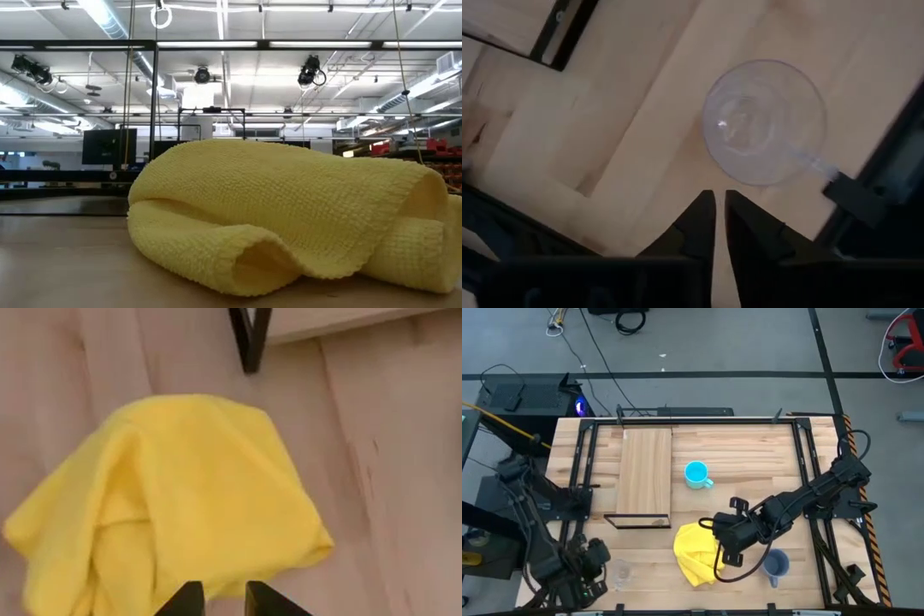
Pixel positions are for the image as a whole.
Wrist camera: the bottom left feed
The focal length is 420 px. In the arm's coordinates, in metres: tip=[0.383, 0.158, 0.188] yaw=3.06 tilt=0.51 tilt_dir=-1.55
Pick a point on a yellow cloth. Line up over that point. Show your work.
Yellow cloth: at (166, 511)
Going straight down, the gripper lands at: (221, 591)
Error right in the image ≈ -0.036 m
Error up in the image ≈ 0.052 m
Image right, in the arm's axes = (cos(yaw), sin(yaw)) = (cos(3.06), sin(3.06)) = (-0.997, 0.082)
Image up, in the arm's axes = (-sin(yaw), cos(yaw)) = (-0.082, -0.997)
Move = error right * image right + error up * image up = -0.036 * (-0.997, 0.082) + 0.052 * (-0.082, -0.997) = (0.032, -0.055) m
New position = tip + move = (0.383, 0.158) + (0.032, -0.055) = (0.415, 0.103) m
Distance to move = sqrt(0.032^2 + (-0.055)^2) = 0.064 m
Lined up before moving (within 0.02 m)? 0.064 >= 0.02, so no
